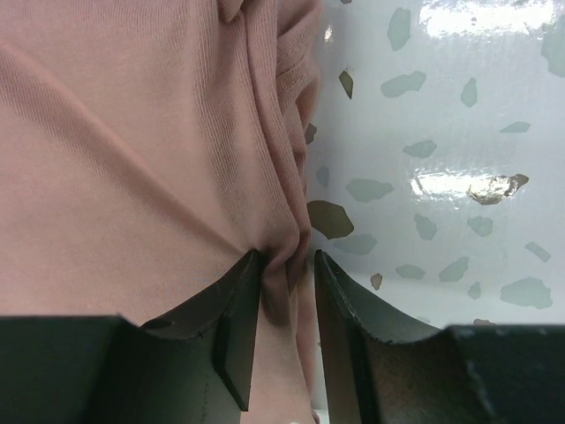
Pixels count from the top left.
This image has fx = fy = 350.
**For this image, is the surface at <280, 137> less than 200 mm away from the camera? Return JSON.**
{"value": true}

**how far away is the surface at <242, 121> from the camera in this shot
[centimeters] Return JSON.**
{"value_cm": 11.8}

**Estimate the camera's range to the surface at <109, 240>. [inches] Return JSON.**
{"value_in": 6.5}

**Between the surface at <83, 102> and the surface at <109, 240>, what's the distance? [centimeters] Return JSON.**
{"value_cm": 6.4}

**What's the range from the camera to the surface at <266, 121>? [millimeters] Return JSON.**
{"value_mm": 116}

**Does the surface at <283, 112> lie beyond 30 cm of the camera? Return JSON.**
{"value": false}

